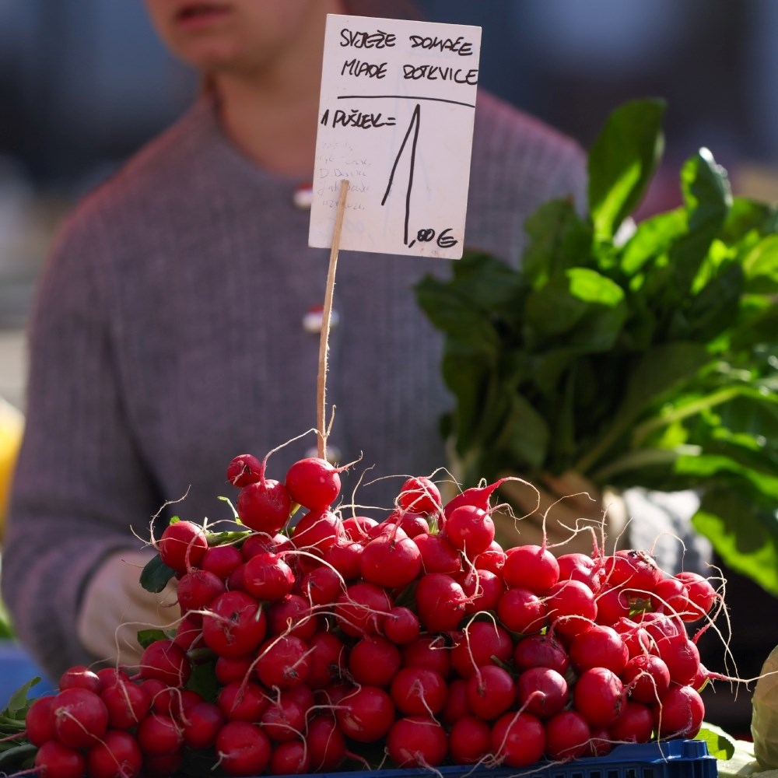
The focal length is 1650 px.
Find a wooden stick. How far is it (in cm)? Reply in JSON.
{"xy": [325, 325], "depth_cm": 95.2}
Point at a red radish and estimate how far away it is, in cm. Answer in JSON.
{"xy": [234, 625], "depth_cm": 86.2}
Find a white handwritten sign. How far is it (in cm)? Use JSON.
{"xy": [394, 135], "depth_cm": 97.7}
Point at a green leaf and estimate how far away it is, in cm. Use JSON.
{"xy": [623, 163], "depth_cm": 128.9}
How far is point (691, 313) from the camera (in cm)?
124.9
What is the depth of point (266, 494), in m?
0.89
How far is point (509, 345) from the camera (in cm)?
130.4
